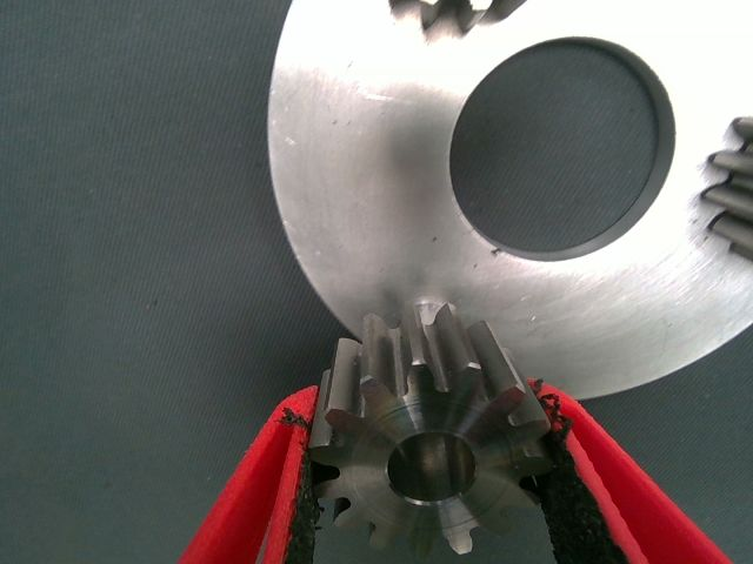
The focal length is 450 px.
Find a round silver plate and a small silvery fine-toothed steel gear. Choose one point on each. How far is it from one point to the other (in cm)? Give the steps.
Round silver plate: pixel (370, 93), depth ≈ 10.1 cm
Small silvery fine-toothed steel gear: pixel (430, 425), depth ≈ 7.6 cm
Gap across the image ≈ 6.7 cm
Depth gap = 10.1 − 7.6 = 2.5 cm
Total distance = √(gap across the image² + depth gap²) = √(6.7² + 2.5²) = 7.2 cm
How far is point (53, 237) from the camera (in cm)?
12.7
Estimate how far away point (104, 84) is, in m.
0.112
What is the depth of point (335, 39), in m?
0.097
